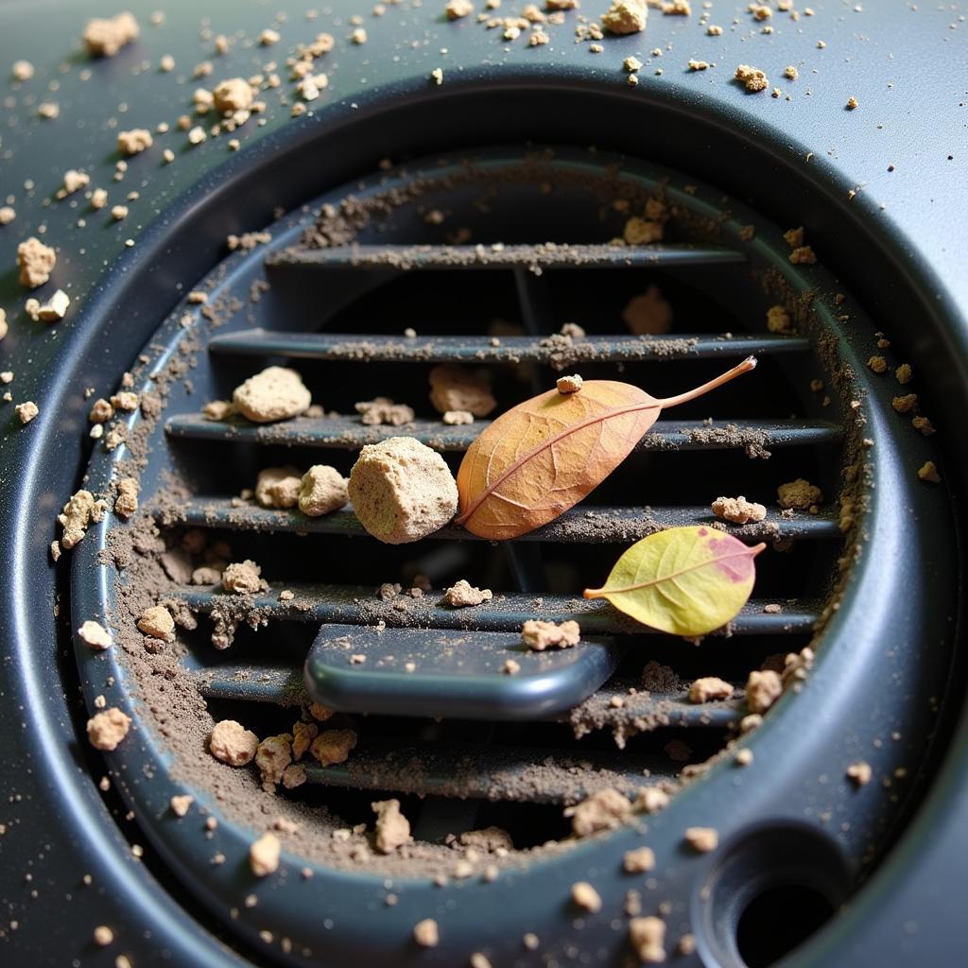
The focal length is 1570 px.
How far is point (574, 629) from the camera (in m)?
0.179
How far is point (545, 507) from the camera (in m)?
0.184
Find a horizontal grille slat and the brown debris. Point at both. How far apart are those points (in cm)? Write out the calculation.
Horizontal grille slat: at (460, 438), depth ≈ 19.3 cm
Brown debris: at (402, 490), depth ≈ 18.1 cm
Difference across the image ≈ 0.9 cm
Depth difference = 19.3 - 18.1 = 1.2 cm
Distance = √(difference across the image² + depth difference²) = √(0.9² + 1.2²) = 1.5 cm
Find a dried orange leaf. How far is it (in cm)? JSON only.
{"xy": [557, 452], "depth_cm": 18.4}
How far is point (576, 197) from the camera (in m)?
0.207
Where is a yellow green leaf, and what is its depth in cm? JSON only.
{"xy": [682, 579], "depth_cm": 17.7}
